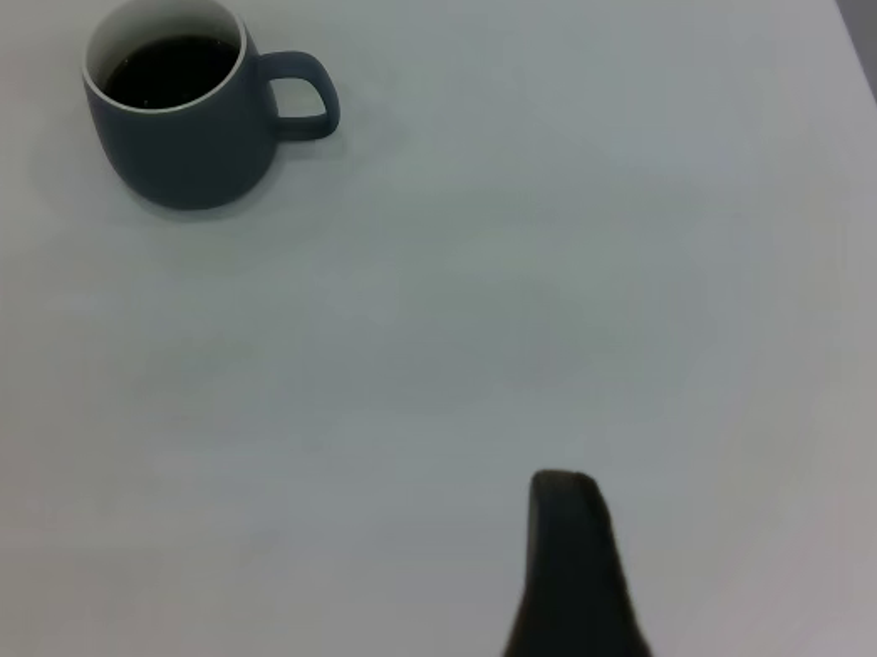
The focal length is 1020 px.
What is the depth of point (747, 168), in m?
0.573
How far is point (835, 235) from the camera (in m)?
0.552
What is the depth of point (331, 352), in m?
0.518
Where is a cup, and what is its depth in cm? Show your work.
Position in the image: (192, 155)
Edge pixels: (105, 153), (255, 48)
Size in the image = √((255 − 105)² + (153 − 48)²) = 183 px
Physical size ≈ 9.7 cm
Depth = focal length × physical size / size in the image = 1020 × 9.7 / 183 = 54.1 cm
